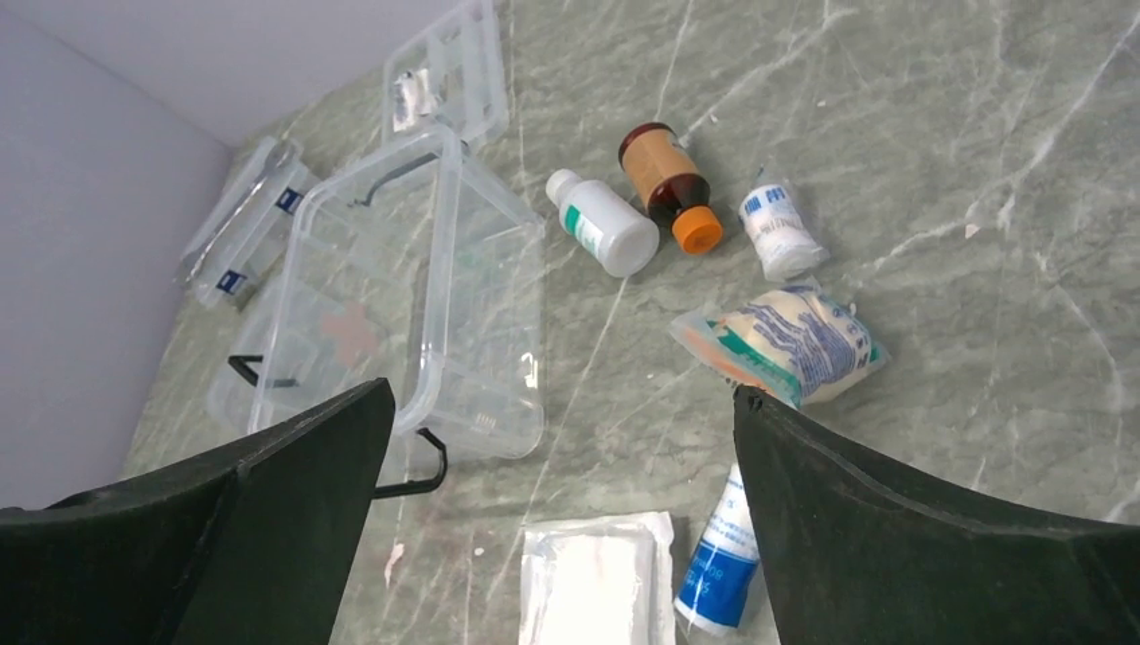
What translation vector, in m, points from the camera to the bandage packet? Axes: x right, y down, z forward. [0.104, 0.012, 0.292]
